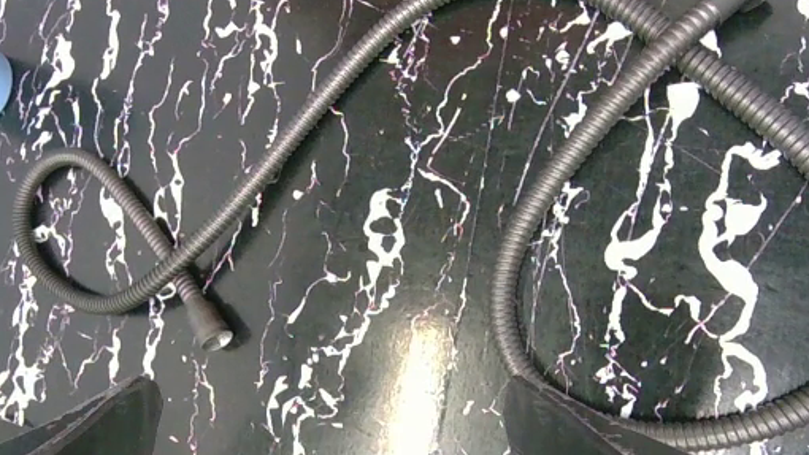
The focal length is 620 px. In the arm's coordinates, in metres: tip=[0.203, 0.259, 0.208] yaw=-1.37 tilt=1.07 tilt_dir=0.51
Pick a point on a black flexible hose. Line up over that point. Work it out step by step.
Black flexible hose: pixel (673, 45)
Where the gripper would land: (517, 387)
Error right in the picture ≈ 0.082 m
Error up in the picture ≈ 0.151 m
Picture right, in the arm's axes = (cos(yaw), sin(yaw)) = (cos(-1.37), sin(-1.37)) = (0.199, -0.980)
Picture up, in the arm's axes = (-sin(yaw), cos(yaw)) = (0.980, 0.199)
Move = error right × picture right + error up × picture up = 0.082 × (0.199, -0.980) + 0.151 × (0.980, 0.199) = (0.164, -0.050) m
Target = tip + move = (0.203, 0.259) + (0.164, -0.050) = (0.367, 0.209) m
Length of the move = √(0.164² + (-0.050)²) = 0.171 m
Lined up already (within 0.02 m)? 0.171 ≥ 0.02, so no
